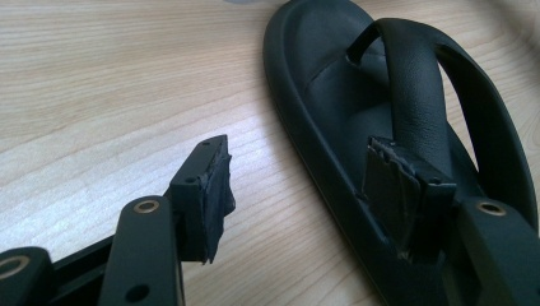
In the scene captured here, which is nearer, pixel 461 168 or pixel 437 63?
pixel 437 63

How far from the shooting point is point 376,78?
0.19 metres

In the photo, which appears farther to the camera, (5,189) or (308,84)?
(308,84)

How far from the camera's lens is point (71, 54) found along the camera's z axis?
0.463ft

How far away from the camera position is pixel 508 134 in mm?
153

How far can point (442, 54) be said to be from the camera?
6.35 inches

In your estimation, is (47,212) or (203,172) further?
(47,212)

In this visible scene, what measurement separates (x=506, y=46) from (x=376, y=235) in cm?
33.0

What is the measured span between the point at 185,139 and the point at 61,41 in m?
0.08

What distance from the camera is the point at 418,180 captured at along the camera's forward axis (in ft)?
0.24

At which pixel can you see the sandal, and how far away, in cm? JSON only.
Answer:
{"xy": [331, 89], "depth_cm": 17.4}

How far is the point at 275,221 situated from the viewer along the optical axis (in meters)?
0.14

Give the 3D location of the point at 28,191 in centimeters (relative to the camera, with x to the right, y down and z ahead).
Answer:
(-10.0, 1.6, 11.3)

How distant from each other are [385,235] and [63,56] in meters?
0.18

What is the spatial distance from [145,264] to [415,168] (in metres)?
0.07

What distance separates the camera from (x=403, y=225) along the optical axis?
0.08m

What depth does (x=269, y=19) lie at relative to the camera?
0.658ft

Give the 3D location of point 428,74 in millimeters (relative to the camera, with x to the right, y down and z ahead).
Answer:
(79, -39, 136)
